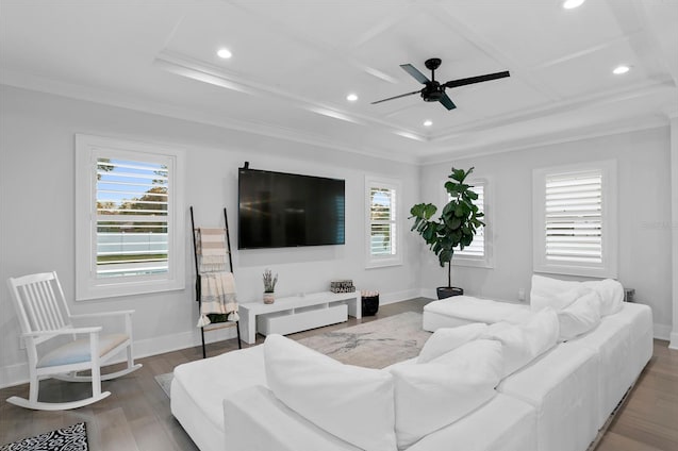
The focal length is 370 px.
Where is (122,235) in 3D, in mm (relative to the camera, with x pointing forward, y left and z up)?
(3679, 2166, -101)

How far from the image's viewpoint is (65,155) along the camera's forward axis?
11.1 feet

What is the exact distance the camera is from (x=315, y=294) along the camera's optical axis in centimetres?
519

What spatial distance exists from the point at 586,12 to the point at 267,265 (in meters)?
3.98

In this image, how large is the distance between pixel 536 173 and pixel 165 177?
497cm

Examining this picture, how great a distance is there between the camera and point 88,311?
138 inches

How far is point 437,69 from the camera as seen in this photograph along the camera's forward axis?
3.34 meters

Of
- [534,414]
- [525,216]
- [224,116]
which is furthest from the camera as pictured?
[525,216]

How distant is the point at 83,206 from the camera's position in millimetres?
3455

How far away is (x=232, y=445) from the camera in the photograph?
63.0 inches

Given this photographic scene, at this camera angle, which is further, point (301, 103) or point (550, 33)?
point (301, 103)

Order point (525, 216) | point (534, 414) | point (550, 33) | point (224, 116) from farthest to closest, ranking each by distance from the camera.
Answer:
point (525, 216) → point (224, 116) → point (550, 33) → point (534, 414)

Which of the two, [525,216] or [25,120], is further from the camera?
[525,216]

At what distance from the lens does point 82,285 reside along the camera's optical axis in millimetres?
3453

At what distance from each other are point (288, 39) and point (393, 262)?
4.33 meters

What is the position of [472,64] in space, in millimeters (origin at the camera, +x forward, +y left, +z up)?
(3211, -1166, 1414)

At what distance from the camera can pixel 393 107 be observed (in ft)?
14.3

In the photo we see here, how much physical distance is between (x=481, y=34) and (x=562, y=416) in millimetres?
2550

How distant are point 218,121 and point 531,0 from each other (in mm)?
3291

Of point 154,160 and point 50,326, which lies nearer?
point 50,326

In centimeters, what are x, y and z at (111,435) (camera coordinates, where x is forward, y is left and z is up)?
(238, 148, -136)

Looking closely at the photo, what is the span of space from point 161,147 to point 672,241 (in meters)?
5.79

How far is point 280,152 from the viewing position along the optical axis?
16.1ft
